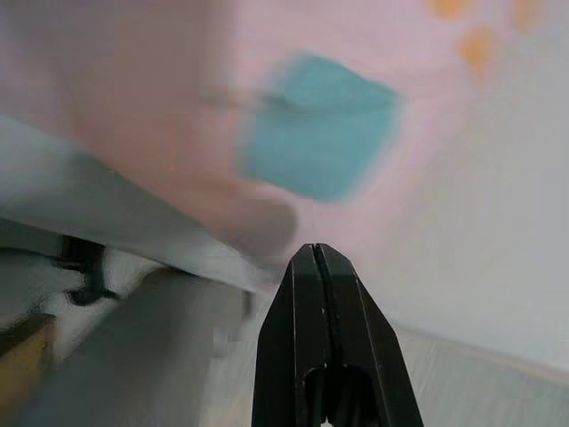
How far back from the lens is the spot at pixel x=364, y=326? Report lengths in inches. 3.1 inches
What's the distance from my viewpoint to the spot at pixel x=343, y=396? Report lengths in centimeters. 7.4 centimeters
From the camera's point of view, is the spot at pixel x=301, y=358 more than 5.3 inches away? no
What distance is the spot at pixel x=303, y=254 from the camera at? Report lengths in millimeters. 119 millimeters
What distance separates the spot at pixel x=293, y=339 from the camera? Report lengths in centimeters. 6.7 centimeters
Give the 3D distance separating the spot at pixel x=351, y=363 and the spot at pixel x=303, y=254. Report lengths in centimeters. 5.3 centimeters
